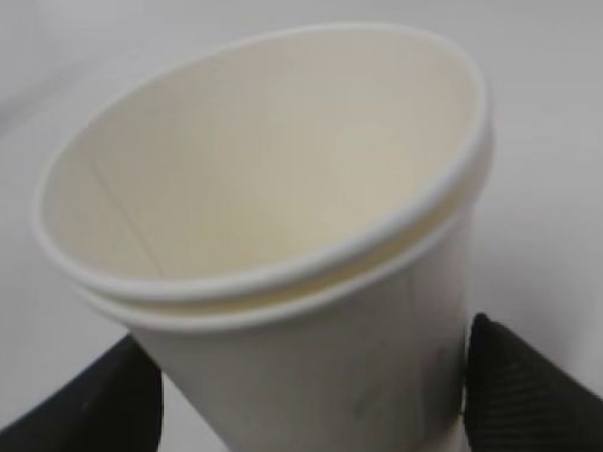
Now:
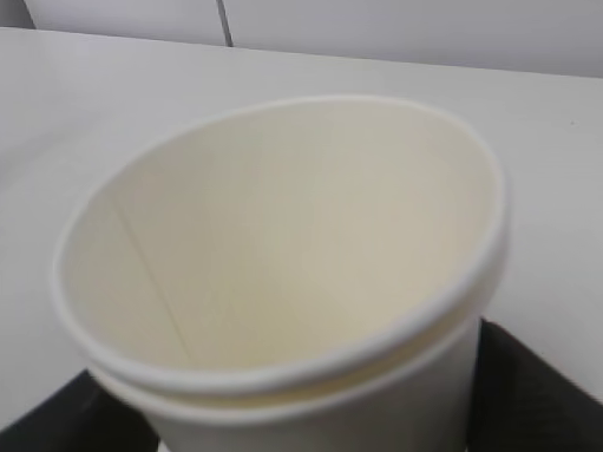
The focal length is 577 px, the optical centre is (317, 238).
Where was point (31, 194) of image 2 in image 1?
[54, 122]
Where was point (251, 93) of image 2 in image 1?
[247, 23]
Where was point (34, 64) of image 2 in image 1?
[37, 15]
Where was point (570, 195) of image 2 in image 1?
[535, 82]
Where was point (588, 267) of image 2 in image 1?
[546, 135]
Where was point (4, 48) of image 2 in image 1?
[4, 4]
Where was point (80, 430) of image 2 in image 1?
on the gripper
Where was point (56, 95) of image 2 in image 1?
[62, 39]
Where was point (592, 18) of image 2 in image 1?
out of view
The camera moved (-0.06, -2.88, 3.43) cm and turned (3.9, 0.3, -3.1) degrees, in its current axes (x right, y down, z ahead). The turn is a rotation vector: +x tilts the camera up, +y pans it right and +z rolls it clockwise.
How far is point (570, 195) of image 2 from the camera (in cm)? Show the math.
Same point in image 1: (535, 82)
Lens distortion: small
Corrected for the turn = (535, 82) rotated by (-3.9, -0.3, 3.1) degrees = (535, 135)
Shift in y = 135 - 195 = -60 px
Pixels from centre = 135 - 238 = -103 px
Depth = (focal length × move down - pixels from centre × move ahead) / shift = (577 × (-2.88) - (-103) × 3.43) / (-60) = (-1661.76 - (-353.29)) / (-60) = -1308.47 / (-60) = 21.8 cm
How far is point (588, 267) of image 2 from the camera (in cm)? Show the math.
Same point in image 1: (546, 135)
Lens distortion: small
Corrected for the turn = (546, 135) rotated by (-3.9, -0.3, 3.1) degrees = (545, 188)
Shift in y = 188 - 267 = -79 px
Pixels from centre = 188 - 238 = -50 px
Depth = (focal length × move down - pixels from centre × move ahead) / shift = (577 × (-2.88) - (-50) × 3.43) / (-79) = (-1661.76 - (-171.5)) / (-79) = -1490.26 / (-79) = 18.9 cm
